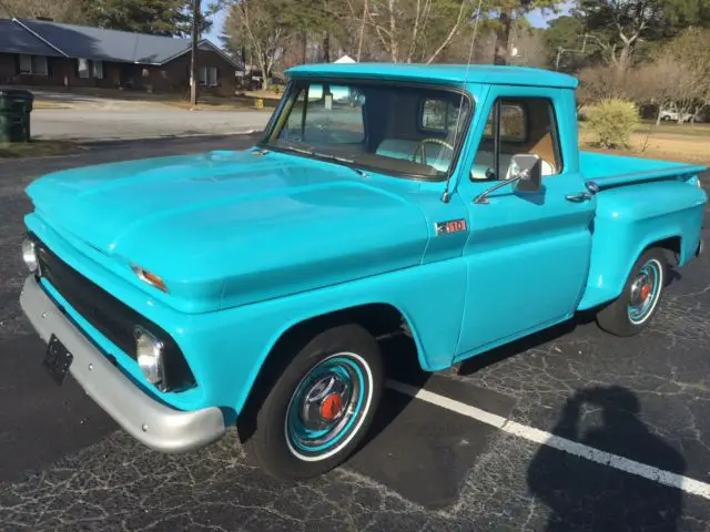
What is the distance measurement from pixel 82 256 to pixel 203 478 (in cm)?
118

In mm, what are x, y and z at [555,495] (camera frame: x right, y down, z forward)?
(955, 1098, 3025)

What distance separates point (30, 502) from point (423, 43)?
64.4ft

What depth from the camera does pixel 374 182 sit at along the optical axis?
10.9ft

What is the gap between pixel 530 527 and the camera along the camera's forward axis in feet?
9.21

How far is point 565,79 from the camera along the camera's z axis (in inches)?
151

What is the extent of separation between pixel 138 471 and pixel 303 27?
46.4 metres

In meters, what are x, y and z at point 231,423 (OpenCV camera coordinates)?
(-0.49, 0.62, 2.51)

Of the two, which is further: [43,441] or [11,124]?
[11,124]

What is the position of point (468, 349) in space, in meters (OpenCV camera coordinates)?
(0.61, 0.45, 3.38)

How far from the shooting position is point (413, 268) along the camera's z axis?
9.83 feet

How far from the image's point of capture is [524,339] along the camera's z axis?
190 inches

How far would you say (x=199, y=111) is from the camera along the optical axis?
3391 centimetres

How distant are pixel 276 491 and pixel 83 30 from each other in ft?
183

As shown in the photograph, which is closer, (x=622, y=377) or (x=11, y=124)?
(x=622, y=377)

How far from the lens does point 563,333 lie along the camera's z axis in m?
5.04

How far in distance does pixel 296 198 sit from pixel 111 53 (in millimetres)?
52410

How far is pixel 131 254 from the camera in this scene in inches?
96.7

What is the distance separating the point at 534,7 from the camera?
18.3m

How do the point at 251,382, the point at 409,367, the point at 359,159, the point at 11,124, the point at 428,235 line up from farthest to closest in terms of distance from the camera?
the point at 11,124, the point at 409,367, the point at 359,159, the point at 428,235, the point at 251,382

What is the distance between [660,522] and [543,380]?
139 centimetres

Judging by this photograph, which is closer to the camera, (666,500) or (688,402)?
(666,500)

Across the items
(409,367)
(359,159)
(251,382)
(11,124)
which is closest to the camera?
(251,382)
